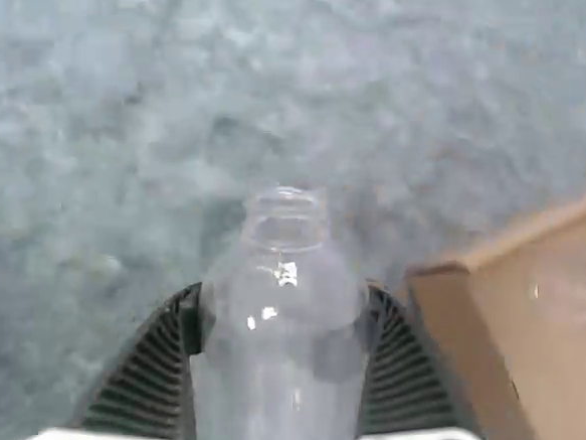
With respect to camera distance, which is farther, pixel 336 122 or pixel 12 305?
pixel 336 122

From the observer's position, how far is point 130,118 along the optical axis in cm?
21.7

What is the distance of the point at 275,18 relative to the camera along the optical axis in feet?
0.787

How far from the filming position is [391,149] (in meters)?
0.235

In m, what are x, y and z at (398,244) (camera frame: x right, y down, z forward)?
(0.052, 0.012, 0.223)

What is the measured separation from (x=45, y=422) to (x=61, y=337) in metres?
0.033

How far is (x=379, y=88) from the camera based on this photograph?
243 millimetres

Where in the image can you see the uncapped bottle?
[281, 325]

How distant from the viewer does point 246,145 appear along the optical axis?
8.75 inches

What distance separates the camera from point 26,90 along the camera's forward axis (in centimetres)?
21.4

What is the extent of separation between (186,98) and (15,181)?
0.084 meters

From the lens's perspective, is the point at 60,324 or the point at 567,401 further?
the point at 567,401

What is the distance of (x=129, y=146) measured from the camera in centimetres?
21.4

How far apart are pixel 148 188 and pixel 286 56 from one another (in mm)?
98

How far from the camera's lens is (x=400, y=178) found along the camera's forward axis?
232 mm

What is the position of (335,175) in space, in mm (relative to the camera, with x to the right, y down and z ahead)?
(21, -22, 226)

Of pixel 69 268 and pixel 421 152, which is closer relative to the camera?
pixel 69 268

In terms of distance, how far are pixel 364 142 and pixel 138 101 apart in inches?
4.43
